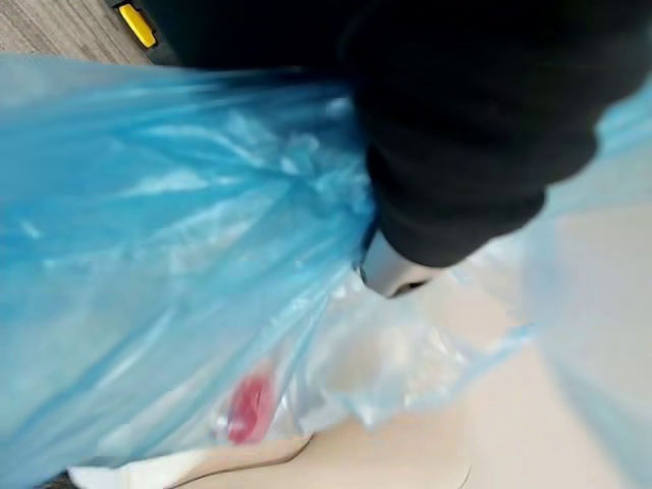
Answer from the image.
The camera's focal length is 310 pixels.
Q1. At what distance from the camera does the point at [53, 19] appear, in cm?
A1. 74.7

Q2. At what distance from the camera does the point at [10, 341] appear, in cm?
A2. 16.2

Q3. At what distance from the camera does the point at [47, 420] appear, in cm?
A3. 18.0

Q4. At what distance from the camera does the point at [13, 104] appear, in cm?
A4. 15.3

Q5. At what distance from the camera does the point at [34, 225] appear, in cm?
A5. 16.1

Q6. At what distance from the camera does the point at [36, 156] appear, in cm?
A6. 15.8

